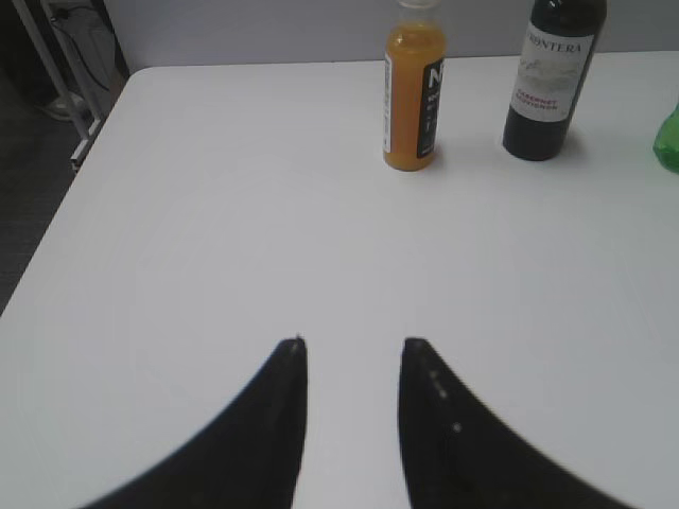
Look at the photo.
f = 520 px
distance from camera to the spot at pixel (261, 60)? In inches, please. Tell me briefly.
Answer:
Estimated at 25.7 inches.
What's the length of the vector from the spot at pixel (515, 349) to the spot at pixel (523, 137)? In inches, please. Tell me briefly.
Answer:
It comes to 8.8 inches.
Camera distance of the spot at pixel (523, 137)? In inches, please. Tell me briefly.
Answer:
It's 19.7 inches away.
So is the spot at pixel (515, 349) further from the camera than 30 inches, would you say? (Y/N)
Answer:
N
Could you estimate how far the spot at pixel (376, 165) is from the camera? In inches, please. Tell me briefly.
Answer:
Around 20.2 inches.
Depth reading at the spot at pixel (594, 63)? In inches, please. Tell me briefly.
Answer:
Approximately 25.7 inches.
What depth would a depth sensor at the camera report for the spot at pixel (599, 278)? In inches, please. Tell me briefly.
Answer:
It's about 16.3 inches away.
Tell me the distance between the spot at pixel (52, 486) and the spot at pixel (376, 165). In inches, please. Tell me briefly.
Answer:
It comes to 14.3 inches.
